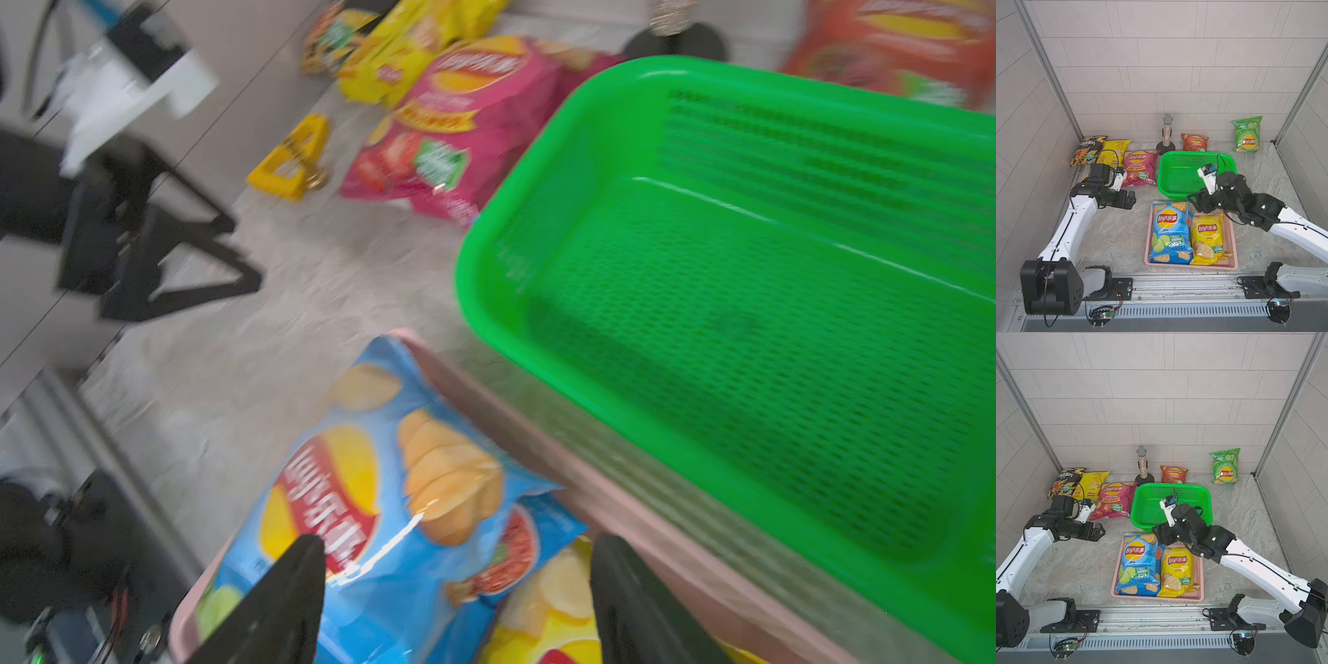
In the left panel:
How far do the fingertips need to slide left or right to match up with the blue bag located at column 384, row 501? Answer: Lining my fingers up with the blue bag located at column 384, row 501 takes a sideways move of 38 millimeters left.
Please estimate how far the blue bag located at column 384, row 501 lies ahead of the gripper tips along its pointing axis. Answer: The approach depth from the fingertips to the blue bag located at column 384, row 501 is about 84 millimeters.
